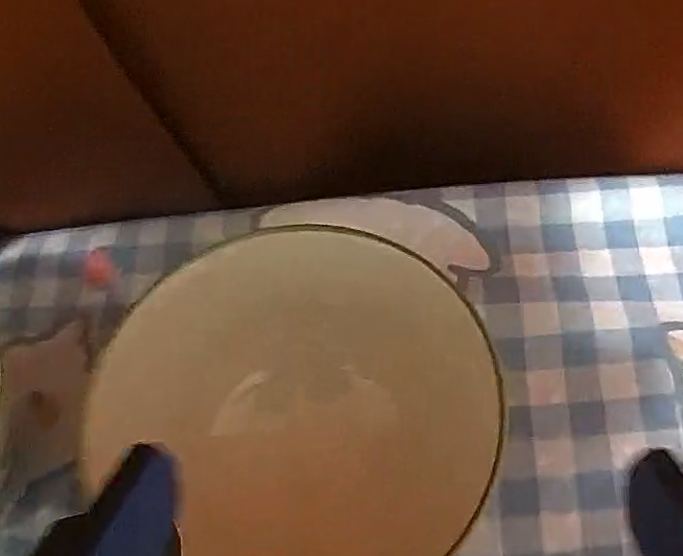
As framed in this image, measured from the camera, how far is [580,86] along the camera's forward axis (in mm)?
243

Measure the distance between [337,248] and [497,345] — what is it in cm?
8.7

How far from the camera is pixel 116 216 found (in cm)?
31.0

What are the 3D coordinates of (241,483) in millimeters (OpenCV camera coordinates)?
(-33, 67, 201)

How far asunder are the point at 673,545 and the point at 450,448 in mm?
96

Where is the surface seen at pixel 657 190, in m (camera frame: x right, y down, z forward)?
(0.146, -0.041, 0.272)

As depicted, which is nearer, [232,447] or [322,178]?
[232,447]

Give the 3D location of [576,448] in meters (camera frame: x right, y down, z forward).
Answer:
(0.087, 0.064, 0.222)

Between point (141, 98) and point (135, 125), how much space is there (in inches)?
0.63

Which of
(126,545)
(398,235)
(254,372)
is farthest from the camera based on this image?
(398,235)

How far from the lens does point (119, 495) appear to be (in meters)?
0.096

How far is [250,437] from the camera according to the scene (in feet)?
0.696

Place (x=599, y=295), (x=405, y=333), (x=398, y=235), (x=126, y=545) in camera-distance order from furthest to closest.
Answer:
(x=398, y=235) > (x=599, y=295) > (x=405, y=333) > (x=126, y=545)

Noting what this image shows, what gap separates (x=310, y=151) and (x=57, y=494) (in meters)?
0.185

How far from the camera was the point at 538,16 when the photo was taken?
212 millimetres

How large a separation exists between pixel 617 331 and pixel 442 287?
102 millimetres

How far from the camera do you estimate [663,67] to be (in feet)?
0.752

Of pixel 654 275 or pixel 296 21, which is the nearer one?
pixel 296 21

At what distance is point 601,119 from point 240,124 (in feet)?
0.510

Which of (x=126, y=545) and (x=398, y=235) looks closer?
(x=126, y=545)

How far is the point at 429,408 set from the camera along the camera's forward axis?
0.190 metres

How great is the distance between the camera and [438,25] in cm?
21.9

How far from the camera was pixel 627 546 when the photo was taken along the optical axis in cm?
19.9
